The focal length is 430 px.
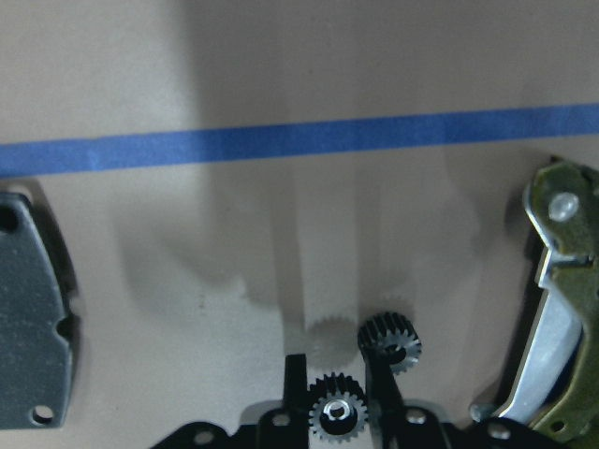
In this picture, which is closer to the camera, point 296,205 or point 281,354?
point 296,205

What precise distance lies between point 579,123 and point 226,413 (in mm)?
161

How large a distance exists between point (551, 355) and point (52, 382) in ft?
0.572

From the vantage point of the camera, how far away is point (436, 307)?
0.159 metres

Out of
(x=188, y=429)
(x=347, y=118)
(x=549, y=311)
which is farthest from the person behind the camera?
(x=549, y=311)

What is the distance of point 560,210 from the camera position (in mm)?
127

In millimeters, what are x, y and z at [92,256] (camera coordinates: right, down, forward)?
(-66, 10, 134)

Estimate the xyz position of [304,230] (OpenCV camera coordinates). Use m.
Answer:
(0.000, 0.002, 0.140)

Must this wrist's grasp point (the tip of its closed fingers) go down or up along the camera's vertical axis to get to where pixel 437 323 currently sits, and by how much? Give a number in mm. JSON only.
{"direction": "up", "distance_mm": 21}

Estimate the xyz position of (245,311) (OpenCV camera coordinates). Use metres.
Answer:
(-0.020, 0.031, 0.150)

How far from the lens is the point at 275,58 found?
0.117m

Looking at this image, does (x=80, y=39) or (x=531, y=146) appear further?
(x=531, y=146)

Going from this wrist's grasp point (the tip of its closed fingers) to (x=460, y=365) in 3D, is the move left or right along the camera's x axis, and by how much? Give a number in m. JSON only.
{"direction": "right", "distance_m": 0.051}

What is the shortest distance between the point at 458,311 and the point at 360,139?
0.077 metres

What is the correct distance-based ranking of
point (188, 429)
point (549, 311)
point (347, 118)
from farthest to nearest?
point (549, 311) → point (347, 118) → point (188, 429)

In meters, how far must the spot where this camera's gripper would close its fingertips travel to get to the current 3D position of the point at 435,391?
0.047

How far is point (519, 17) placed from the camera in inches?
4.76

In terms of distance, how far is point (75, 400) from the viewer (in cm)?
15.7

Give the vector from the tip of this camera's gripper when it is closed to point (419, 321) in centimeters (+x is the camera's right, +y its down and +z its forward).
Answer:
(3.1, -2.2, 0.1)

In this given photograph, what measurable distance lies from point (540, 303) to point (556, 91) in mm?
72

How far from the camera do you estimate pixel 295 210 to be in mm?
137

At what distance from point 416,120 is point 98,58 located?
0.089 meters

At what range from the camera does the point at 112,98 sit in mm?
116

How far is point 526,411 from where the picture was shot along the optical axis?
171 mm

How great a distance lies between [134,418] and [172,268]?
2.66 inches

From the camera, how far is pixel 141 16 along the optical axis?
0.358ft

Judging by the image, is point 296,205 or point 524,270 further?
point 524,270
